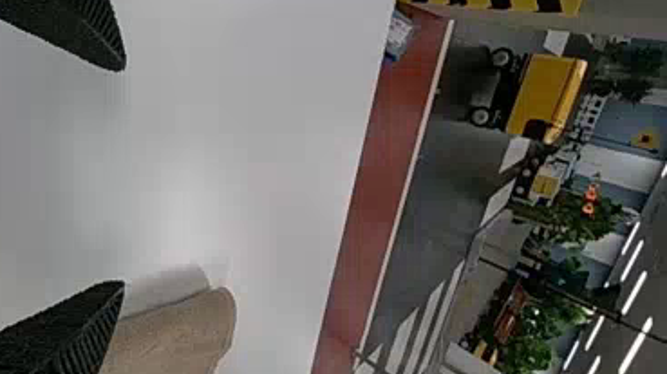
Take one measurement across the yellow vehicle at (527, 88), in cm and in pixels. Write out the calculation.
True size ≈ 68.9 cm
Endpoints: (515, 133), (536, 55)
Size in the image = sqrt((536 - 515)^2 + (133 - 55)^2) = 81 px
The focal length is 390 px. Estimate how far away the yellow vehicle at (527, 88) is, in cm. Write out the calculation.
Distance from the camera = focal length * true size / size in the image = 390 * 68.9 / 81 = 331.7 cm
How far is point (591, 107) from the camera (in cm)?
1013.3
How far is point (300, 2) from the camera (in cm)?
34.9
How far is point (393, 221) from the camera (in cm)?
316.2
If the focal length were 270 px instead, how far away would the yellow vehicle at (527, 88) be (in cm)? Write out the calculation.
Distance from the camera = focal length * true size / size in the image = 270 * 68.9 / 81 = 229.7 cm
